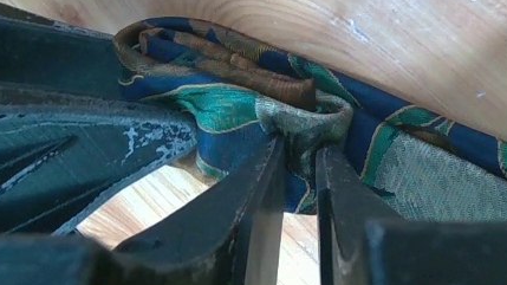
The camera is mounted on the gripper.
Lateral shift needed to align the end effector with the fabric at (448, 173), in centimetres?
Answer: 4 cm to the right
